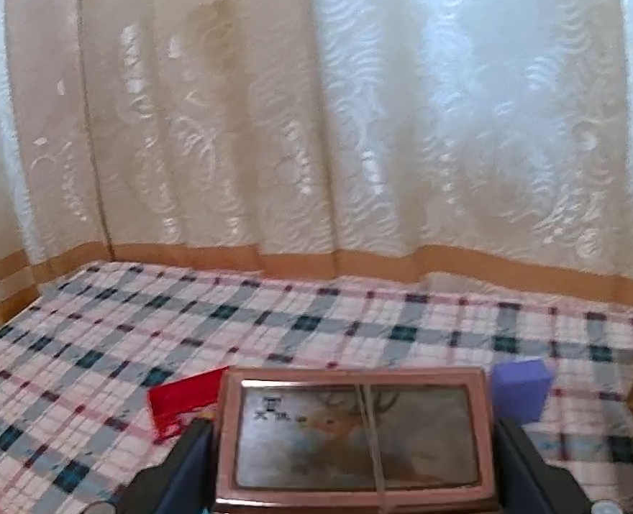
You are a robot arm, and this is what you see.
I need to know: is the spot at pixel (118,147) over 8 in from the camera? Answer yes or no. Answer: Yes.
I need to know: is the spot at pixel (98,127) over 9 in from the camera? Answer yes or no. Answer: Yes.
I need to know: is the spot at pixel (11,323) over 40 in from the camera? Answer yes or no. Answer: No.
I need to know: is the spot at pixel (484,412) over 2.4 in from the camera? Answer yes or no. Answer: Yes.
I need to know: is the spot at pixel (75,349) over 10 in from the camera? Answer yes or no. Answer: Yes.
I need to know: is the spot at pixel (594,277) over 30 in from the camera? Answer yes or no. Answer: No.
